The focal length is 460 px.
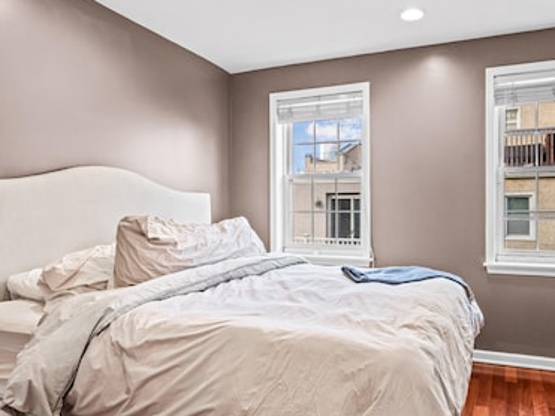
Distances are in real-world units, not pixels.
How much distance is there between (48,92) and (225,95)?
1.88 metres

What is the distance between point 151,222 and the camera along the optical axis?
2.45m

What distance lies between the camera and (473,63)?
3436 mm

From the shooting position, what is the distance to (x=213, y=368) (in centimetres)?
156

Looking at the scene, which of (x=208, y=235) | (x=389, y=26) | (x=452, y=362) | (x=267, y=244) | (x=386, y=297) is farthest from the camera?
(x=267, y=244)

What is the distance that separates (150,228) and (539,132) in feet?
9.42

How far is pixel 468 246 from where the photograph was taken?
136 inches

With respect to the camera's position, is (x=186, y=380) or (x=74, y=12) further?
(x=74, y=12)

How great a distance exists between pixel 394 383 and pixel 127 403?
0.95m

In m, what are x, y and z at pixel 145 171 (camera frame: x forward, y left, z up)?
(3.54, 0.96, 0.27)

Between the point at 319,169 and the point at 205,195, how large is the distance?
3.49 feet

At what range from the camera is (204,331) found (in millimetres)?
1629

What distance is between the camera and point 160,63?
3.68 m

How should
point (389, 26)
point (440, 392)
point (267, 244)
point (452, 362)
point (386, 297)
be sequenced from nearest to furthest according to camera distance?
point (440, 392)
point (452, 362)
point (386, 297)
point (389, 26)
point (267, 244)

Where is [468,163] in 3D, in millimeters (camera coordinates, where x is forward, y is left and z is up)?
(3451, -1507, 345)

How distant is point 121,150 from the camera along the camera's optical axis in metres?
3.33

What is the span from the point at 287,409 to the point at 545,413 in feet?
6.39

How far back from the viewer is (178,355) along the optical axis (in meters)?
1.62

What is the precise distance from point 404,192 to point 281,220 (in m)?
1.24

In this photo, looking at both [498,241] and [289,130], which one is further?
[289,130]

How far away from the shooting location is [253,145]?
4411mm

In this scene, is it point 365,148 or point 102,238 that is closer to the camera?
point 102,238

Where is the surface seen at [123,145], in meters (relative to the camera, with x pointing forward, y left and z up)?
(3.34, 1.05, 0.43)
